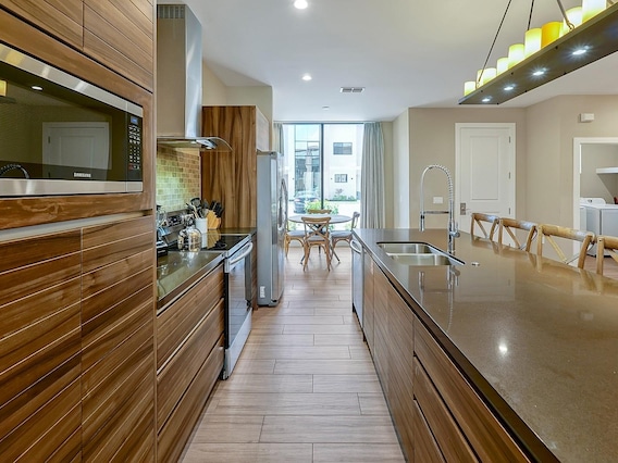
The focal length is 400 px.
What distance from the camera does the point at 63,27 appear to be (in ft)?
3.04

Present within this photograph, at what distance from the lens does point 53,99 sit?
90cm

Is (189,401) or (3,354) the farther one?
(189,401)

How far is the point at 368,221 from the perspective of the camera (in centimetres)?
828

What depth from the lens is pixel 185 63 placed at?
3.02 metres

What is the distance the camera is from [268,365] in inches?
115

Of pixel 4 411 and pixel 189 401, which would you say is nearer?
pixel 4 411

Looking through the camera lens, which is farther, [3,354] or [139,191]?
[139,191]

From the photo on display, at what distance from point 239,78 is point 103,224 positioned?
4.33 meters

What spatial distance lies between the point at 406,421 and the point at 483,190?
5979 mm

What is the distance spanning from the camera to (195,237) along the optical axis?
286 centimetres

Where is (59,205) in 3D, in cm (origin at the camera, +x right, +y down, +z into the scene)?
(-56, -6, 92)

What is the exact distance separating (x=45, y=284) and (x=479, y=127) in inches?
279

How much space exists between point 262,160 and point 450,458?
145 inches

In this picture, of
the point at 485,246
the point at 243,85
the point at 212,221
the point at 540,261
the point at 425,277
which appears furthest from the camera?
the point at 243,85

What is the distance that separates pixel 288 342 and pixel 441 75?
368cm

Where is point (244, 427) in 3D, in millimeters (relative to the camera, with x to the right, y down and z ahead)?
(-345, 1049, 2158)

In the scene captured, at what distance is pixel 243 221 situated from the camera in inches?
172

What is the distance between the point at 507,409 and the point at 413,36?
368 cm

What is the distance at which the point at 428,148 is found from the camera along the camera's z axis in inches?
268

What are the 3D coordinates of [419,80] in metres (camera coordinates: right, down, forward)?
(1.41, -1.92, 5.13)

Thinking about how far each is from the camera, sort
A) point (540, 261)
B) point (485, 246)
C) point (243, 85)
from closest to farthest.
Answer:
1. point (540, 261)
2. point (485, 246)
3. point (243, 85)

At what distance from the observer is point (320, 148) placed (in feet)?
28.1
